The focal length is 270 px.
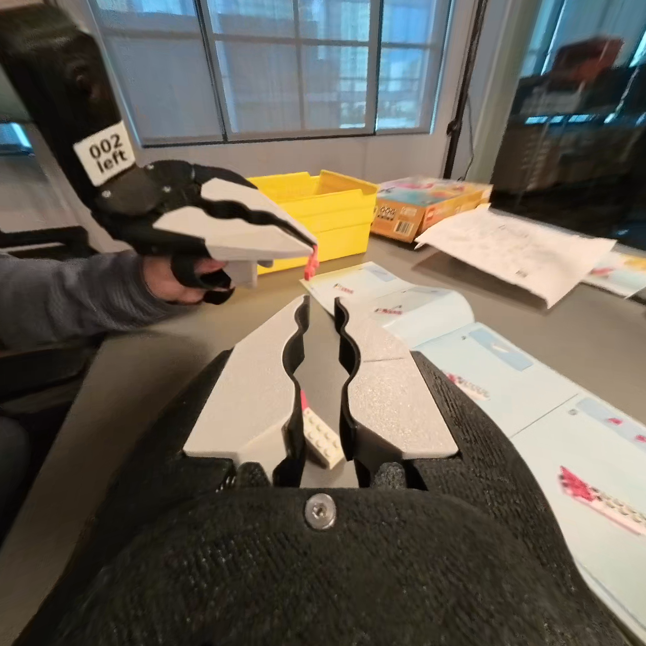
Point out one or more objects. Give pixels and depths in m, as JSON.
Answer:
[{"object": "white studded plate", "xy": [321, 440], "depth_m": 0.177}, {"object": "white printed sheet", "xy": [517, 244], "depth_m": 0.374}, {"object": "counter", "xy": [175, 342], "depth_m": 0.285}, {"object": "orange box", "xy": [430, 206], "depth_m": 0.446}, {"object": "yellow bin", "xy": [332, 216], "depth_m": 0.390}, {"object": "open light-blue booklet", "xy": [437, 314], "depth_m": 0.276}]

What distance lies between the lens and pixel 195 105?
90.82 inches

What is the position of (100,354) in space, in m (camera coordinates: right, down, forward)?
(-0.226, 0.032, 0.275)

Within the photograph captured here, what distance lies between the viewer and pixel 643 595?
122mm

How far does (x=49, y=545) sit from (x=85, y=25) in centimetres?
312.7

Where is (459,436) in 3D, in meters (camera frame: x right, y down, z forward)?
(0.034, 0.028, 0.067)

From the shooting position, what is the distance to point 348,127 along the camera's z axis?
2.827 m

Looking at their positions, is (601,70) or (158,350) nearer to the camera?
(158,350)

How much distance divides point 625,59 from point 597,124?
4.356 ft

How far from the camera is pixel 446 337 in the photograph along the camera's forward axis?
0.270 m

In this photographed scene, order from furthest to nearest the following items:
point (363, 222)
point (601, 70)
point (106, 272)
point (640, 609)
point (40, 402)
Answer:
point (601, 70)
point (363, 222)
point (40, 402)
point (106, 272)
point (640, 609)

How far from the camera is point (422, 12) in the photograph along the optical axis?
2530 mm

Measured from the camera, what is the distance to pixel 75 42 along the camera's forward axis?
5.44 inches

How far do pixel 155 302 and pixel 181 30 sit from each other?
2997mm

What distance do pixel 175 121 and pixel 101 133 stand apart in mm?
2896

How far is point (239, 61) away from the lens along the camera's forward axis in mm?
2269

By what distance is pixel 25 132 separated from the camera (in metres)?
1.810

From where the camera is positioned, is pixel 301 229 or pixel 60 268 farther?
pixel 60 268
